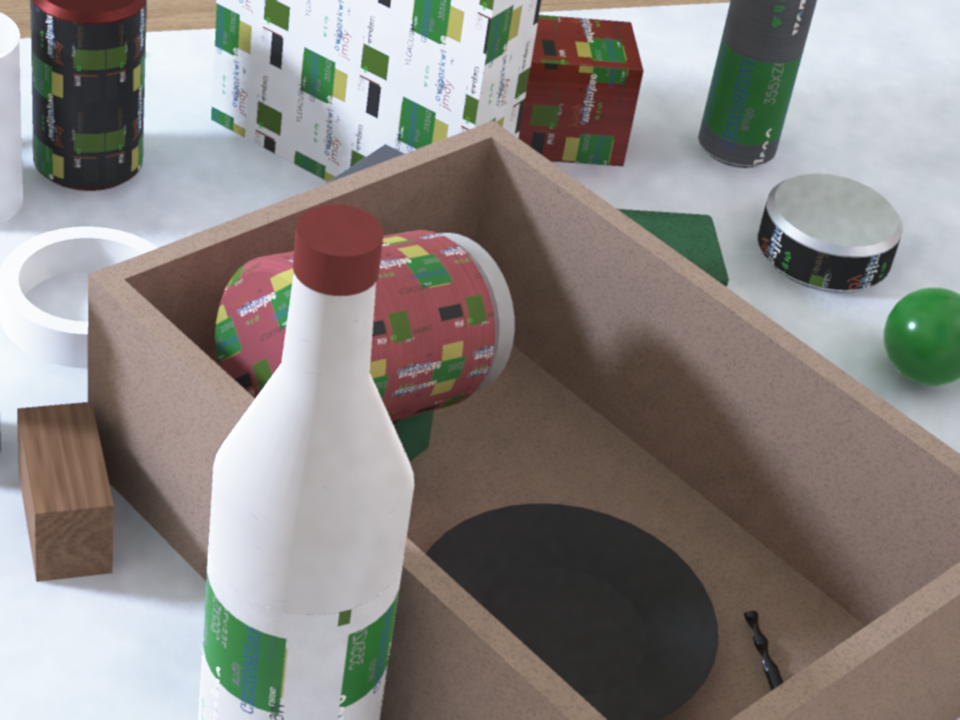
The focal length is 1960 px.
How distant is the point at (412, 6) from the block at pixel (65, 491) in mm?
About 360 mm

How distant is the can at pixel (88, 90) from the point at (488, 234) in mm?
About 248 mm

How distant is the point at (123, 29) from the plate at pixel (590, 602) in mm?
About 429 mm

